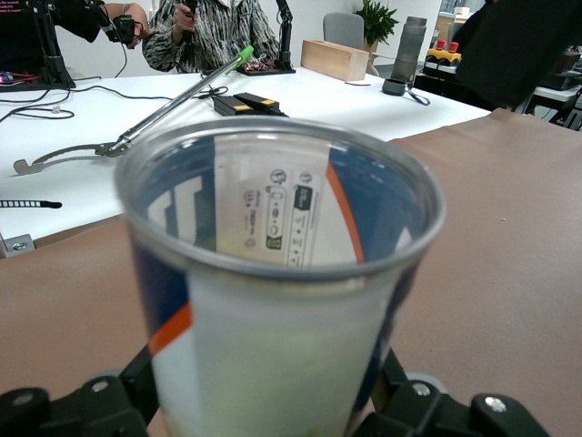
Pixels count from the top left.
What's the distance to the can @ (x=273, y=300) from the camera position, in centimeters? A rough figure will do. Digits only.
8
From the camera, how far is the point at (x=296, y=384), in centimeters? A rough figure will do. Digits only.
9
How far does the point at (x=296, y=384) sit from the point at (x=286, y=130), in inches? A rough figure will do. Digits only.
4
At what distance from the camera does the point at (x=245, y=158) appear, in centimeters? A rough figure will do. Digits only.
14
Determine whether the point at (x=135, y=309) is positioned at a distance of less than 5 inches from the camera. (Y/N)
N
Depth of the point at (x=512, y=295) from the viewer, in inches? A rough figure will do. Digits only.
14
